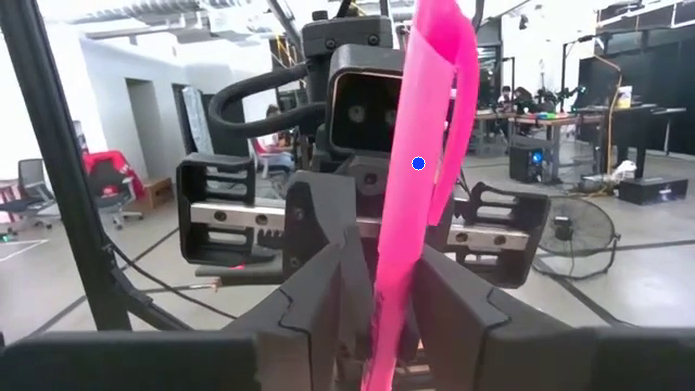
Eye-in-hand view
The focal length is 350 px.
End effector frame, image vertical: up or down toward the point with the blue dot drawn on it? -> up
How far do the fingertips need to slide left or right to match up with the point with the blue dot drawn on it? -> 0.3 inches right
